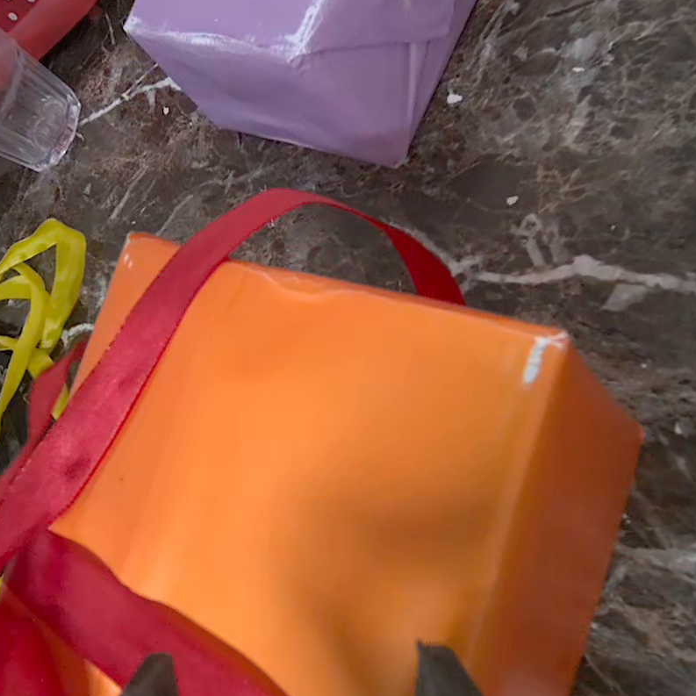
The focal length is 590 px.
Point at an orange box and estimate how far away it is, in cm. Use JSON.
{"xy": [360, 485], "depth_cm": 11.5}
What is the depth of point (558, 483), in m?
0.11
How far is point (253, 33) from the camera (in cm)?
22.5
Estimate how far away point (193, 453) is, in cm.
14.4
